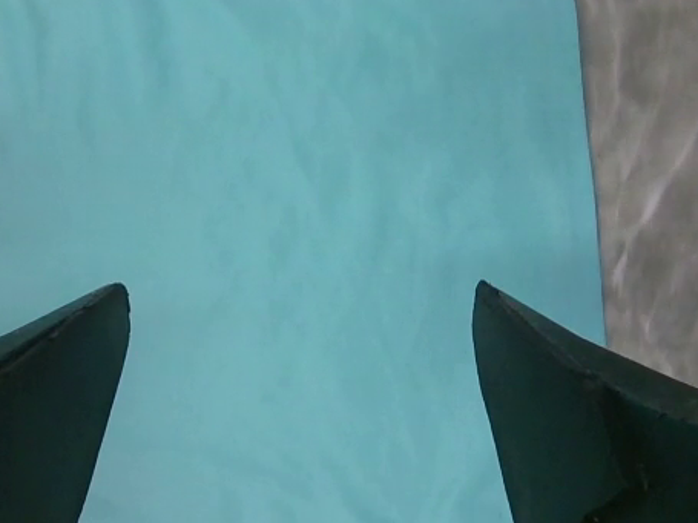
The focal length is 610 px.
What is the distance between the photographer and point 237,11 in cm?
36.2

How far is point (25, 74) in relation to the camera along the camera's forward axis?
0.38m

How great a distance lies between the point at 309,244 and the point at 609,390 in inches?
11.45

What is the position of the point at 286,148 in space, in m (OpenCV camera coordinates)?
(-0.039, -0.070, 0.365)

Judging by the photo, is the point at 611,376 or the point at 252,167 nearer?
the point at 611,376

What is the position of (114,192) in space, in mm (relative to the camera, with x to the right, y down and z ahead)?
(-151, -44, 378)

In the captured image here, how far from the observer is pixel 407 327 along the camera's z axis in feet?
1.20

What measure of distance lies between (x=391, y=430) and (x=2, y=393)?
30.3 centimetres

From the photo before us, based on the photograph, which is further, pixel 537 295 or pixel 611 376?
pixel 537 295

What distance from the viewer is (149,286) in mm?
380

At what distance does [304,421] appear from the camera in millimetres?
376

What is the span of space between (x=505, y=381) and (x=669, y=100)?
28.7cm

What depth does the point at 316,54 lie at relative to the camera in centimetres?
35.9

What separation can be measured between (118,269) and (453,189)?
0.708ft

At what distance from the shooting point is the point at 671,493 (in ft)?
0.22

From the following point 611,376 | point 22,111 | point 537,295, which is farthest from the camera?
point 22,111

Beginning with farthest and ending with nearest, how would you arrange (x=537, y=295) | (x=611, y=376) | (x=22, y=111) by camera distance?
(x=22, y=111)
(x=537, y=295)
(x=611, y=376)

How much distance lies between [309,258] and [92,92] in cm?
17.7

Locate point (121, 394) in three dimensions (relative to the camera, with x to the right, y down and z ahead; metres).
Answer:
(-0.147, 0.086, 0.388)

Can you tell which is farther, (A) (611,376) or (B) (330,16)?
(B) (330,16)

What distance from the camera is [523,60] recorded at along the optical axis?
34.8 centimetres

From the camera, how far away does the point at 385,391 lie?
37.0 cm

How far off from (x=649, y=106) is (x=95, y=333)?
1.075 ft
